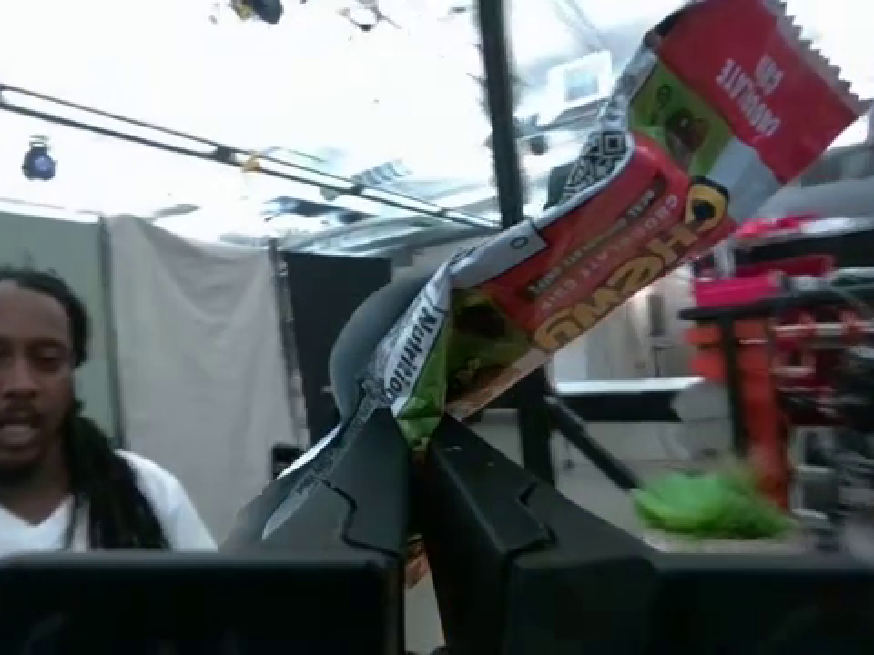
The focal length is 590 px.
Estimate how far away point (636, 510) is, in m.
0.587
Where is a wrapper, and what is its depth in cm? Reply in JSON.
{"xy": [732, 106], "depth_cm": 8.2}
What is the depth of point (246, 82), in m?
2.979
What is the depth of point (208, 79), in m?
2.890
